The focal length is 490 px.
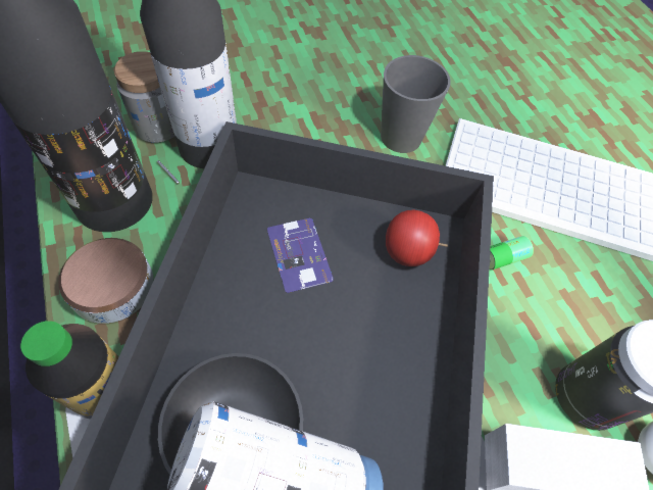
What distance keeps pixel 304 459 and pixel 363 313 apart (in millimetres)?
196

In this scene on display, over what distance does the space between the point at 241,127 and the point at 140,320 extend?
240mm

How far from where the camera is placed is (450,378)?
0.486m

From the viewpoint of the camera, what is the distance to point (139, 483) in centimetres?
42.3

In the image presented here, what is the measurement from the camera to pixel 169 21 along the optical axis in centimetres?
44.2

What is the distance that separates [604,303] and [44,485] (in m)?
1.094

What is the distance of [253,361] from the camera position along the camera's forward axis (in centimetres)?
45.3

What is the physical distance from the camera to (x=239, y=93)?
0.681 meters

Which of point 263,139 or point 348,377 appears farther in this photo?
point 263,139

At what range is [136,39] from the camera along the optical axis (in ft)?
2.384

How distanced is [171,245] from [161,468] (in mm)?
197

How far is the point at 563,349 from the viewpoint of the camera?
20.17 inches

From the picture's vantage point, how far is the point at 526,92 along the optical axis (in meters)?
0.716

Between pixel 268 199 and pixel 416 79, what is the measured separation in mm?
238

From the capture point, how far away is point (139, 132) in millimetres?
609

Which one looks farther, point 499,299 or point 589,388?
point 499,299

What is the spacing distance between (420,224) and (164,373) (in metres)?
0.293

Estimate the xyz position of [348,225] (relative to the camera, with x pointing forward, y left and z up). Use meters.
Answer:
(0.573, -0.026, 0.023)

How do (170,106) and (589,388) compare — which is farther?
(170,106)

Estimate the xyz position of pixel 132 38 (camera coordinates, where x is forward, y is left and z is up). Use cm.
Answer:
(72.7, 28.8, 30.6)

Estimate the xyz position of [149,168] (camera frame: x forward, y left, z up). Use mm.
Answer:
(604, 217, 93)
